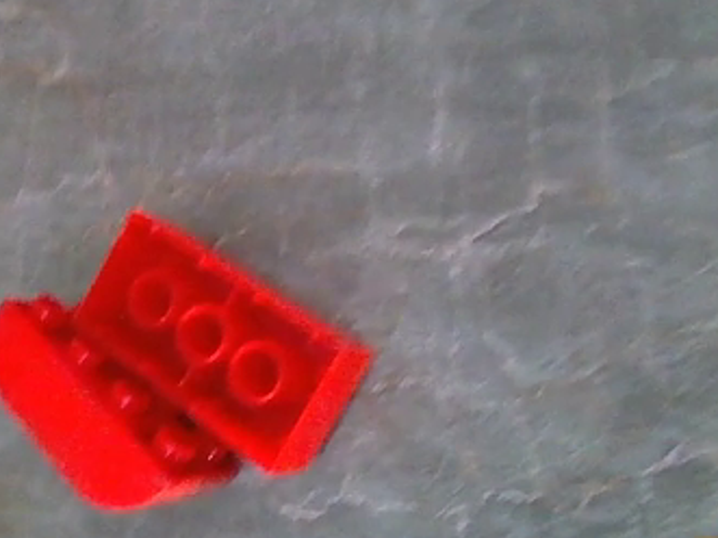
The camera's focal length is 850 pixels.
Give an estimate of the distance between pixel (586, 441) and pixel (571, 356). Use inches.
0.7 inches
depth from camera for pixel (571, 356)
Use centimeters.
18.3 centimeters
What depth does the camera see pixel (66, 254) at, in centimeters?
22.9 centimeters
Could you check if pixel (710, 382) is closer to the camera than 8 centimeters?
no
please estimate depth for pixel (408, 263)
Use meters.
0.197 meters
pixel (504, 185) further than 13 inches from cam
no
